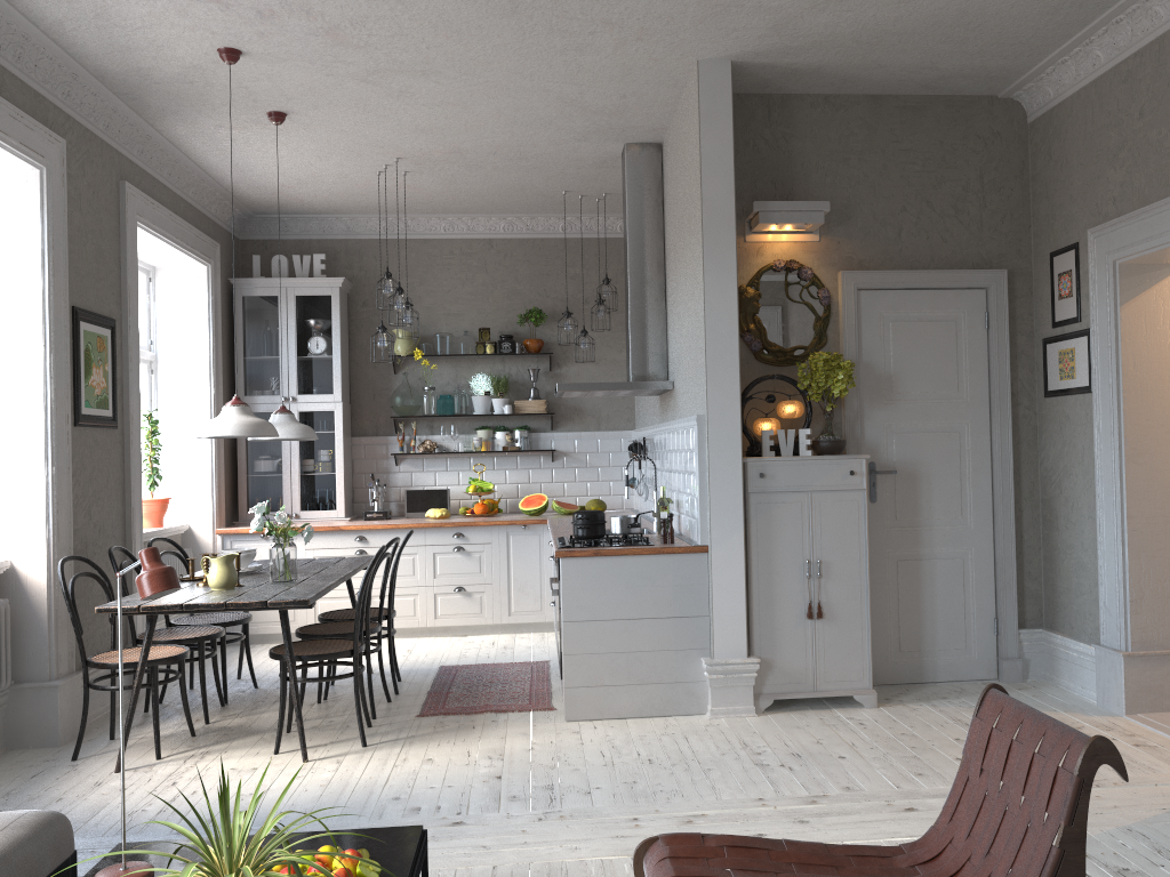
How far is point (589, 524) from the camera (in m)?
5.229
